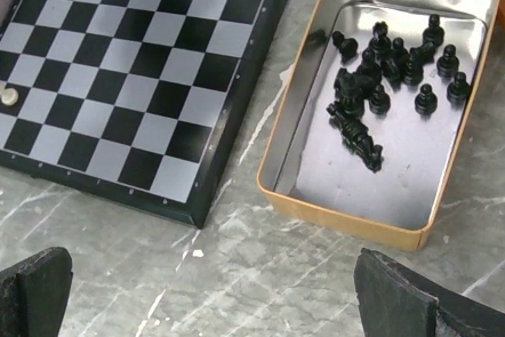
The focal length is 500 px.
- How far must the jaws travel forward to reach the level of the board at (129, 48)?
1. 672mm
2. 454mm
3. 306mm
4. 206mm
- 3
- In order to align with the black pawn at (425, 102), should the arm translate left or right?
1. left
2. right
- 2
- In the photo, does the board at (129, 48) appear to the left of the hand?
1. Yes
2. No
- 1
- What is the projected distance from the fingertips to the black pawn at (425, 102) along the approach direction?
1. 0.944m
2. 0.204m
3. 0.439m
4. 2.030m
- 2
